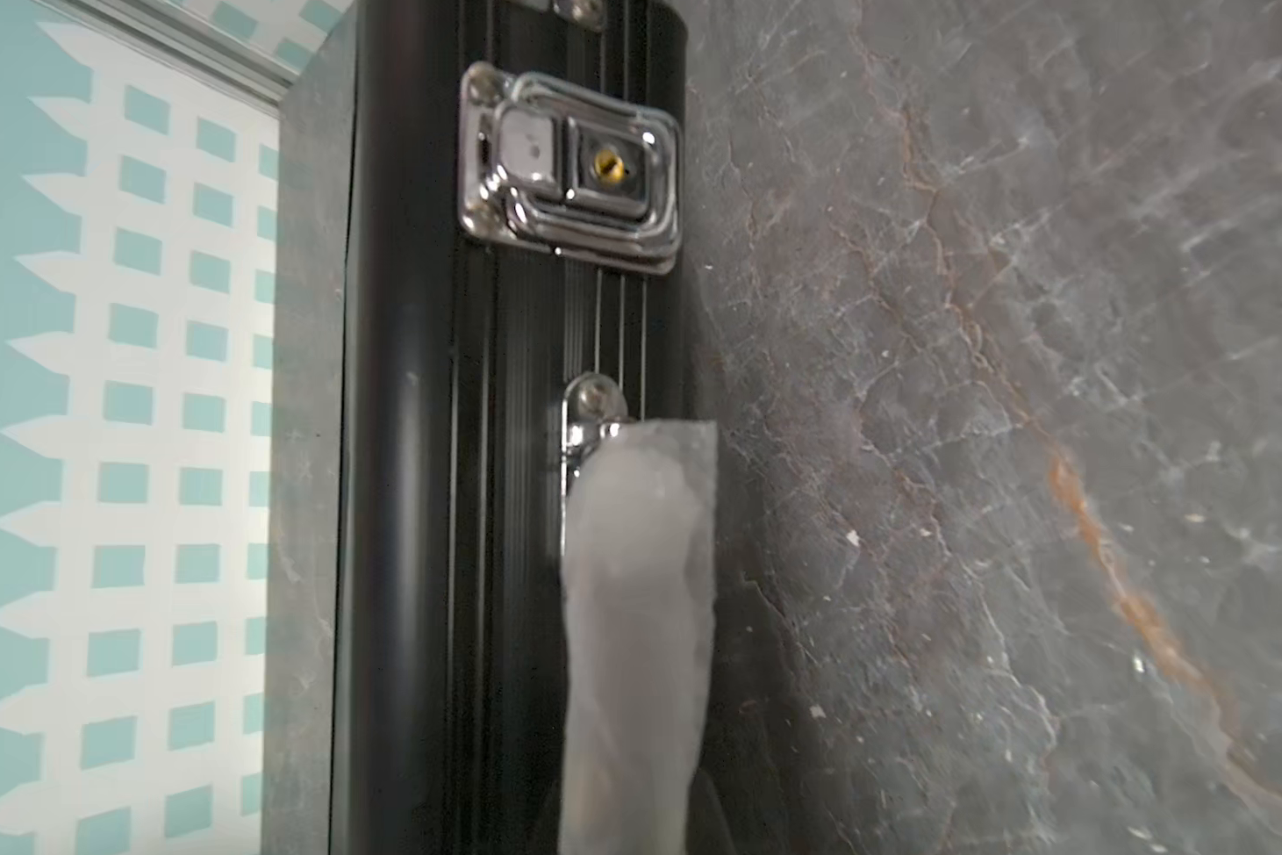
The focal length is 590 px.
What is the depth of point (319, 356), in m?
0.451
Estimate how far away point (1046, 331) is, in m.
0.157
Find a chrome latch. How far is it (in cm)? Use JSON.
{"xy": [566, 157], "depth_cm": 10.6}
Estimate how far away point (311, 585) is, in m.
0.435
